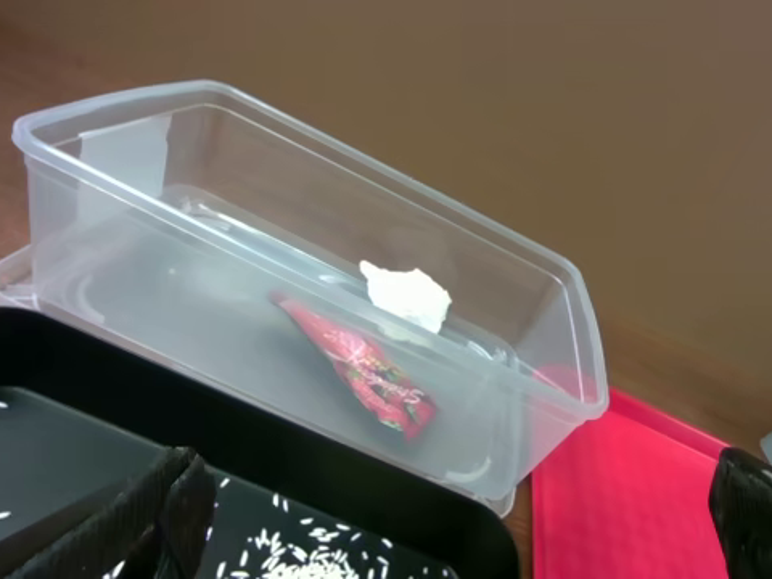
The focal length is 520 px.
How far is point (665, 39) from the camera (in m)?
0.516
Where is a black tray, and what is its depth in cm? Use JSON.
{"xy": [44, 467], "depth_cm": 21.9}
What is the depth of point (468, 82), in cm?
54.6
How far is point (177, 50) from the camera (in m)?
0.549
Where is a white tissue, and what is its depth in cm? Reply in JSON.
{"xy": [406, 296], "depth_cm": 37.6}
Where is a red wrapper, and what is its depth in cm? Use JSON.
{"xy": [362, 369], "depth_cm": 27.4}
